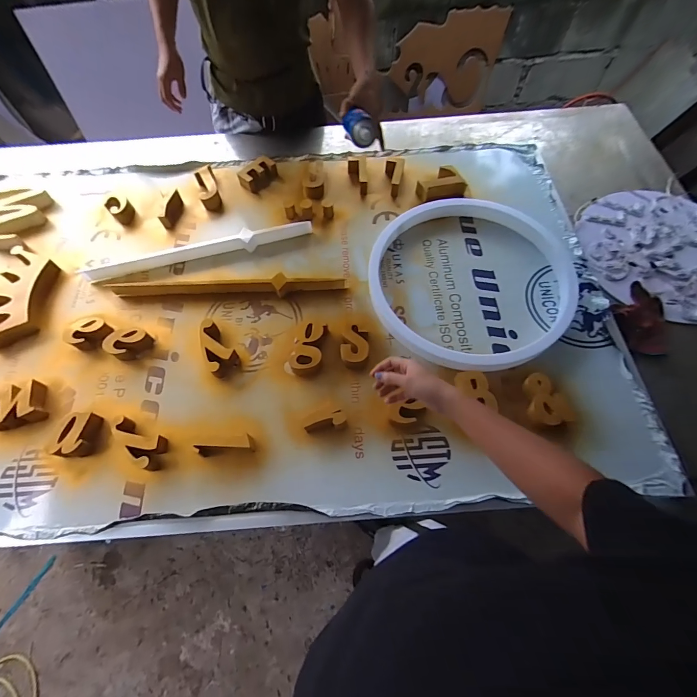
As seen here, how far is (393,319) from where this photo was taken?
2.858 ft

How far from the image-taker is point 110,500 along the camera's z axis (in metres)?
0.718

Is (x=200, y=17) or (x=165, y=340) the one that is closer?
(x=165, y=340)

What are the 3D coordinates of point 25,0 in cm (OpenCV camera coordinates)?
(-135.1, -145.6, 150.2)

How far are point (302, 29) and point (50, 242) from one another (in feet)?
3.190

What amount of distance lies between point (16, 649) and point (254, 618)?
846 mm

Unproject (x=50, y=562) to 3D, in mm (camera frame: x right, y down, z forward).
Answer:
(-1149, 826, 1385)

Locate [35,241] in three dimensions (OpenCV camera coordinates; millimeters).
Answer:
(-916, -315, 1052)

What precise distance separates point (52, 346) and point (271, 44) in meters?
1.065

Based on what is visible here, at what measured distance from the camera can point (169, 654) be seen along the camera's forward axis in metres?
1.252

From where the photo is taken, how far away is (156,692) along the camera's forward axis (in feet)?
3.960

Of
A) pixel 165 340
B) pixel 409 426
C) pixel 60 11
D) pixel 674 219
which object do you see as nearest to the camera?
pixel 409 426

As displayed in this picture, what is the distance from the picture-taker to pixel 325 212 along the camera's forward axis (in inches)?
42.18

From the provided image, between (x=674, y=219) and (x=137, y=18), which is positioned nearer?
(x=674, y=219)

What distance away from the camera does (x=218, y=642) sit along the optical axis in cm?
125.6

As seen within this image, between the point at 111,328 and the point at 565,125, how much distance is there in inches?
65.33

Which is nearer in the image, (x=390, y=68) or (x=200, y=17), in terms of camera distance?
(x=200, y=17)

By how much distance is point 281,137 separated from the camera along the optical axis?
1.299 m

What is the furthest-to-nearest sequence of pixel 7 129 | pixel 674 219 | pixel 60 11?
pixel 7 129
pixel 60 11
pixel 674 219

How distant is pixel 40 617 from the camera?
1309 millimetres

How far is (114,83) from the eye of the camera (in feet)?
5.663

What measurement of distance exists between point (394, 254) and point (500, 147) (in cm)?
61.0

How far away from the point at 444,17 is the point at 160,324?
1979 millimetres
